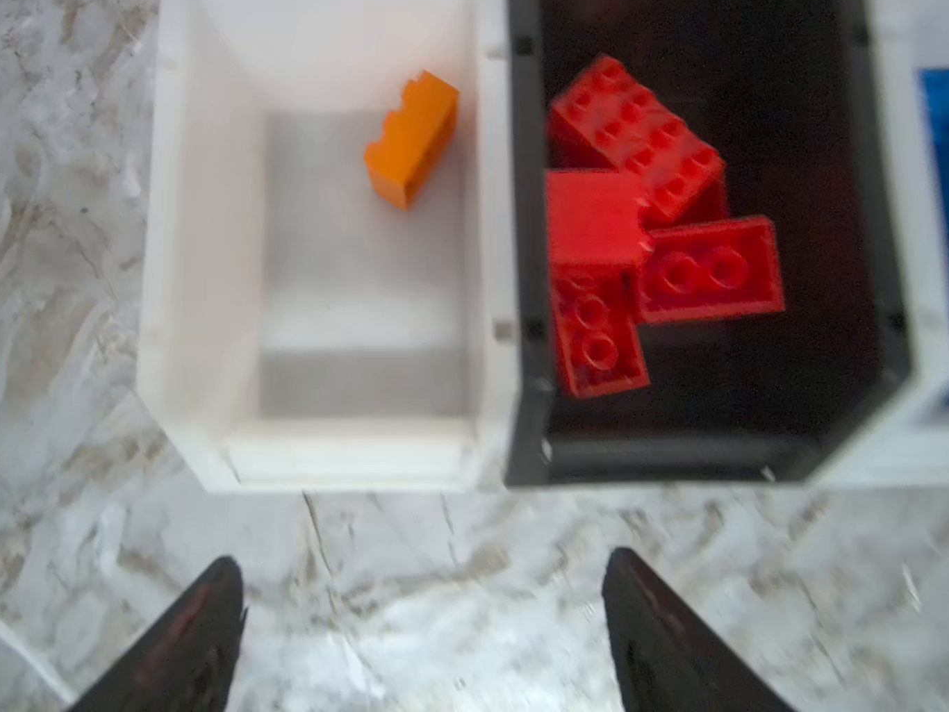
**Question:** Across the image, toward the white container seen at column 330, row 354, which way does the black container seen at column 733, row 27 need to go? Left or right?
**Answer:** Left

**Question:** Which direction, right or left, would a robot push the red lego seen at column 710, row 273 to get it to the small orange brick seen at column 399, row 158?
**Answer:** Left

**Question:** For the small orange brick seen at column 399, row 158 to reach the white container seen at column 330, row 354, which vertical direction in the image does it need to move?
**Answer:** Down

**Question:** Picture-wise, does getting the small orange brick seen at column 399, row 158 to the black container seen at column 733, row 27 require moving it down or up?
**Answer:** Up

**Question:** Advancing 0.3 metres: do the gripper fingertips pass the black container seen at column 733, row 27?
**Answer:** Yes

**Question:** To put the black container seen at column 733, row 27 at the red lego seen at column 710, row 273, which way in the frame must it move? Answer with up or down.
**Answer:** Down

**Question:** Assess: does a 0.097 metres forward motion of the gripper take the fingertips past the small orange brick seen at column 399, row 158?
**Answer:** No

